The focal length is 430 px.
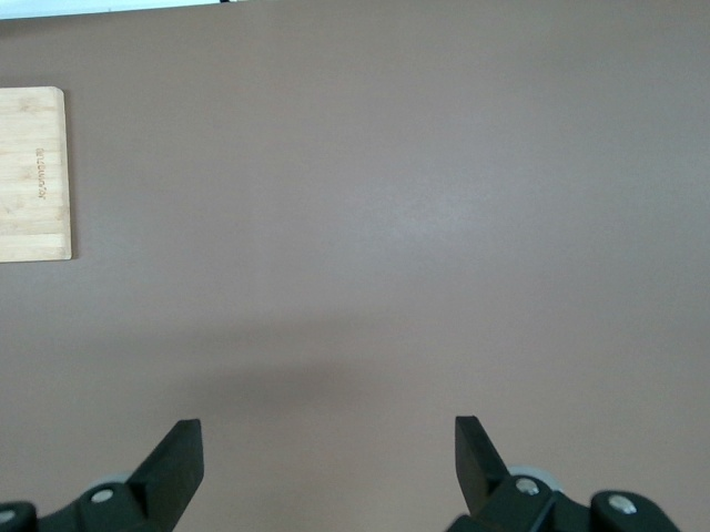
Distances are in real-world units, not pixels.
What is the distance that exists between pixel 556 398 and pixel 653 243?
0.255 meters

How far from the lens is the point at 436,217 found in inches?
23.47

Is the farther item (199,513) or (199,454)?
(199,513)

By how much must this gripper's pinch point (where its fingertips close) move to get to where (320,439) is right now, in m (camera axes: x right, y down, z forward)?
(-0.043, 0.183, 0.442)

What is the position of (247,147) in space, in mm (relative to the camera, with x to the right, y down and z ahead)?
(-154, -168, 599)

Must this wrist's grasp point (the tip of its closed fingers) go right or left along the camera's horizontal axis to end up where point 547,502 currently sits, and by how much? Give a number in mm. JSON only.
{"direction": "right", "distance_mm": 55}

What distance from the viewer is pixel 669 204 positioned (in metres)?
0.590

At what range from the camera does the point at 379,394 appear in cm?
60.3

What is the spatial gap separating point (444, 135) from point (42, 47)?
1.897 feet

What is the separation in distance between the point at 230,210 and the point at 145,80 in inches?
8.62

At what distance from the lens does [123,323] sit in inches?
23.91

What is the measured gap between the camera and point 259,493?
1.998 ft

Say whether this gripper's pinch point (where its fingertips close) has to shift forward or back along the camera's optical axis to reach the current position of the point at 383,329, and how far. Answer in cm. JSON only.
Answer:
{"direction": "forward", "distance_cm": 43.7}

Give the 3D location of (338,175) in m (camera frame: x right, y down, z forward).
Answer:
(-0.026, -0.128, 0.597)

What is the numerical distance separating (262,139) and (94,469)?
0.531 meters

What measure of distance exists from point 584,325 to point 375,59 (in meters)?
0.471

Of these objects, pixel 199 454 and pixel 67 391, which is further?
pixel 67 391

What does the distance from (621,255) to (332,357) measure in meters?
0.428

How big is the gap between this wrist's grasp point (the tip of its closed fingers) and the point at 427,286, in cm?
44.9

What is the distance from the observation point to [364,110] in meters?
0.595

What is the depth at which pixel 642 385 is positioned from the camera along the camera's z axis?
1.955ft

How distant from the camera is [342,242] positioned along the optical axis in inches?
23.59

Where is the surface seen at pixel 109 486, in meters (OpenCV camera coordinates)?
(-0.063, 0.056, 0.108)

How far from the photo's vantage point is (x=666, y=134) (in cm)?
58.8
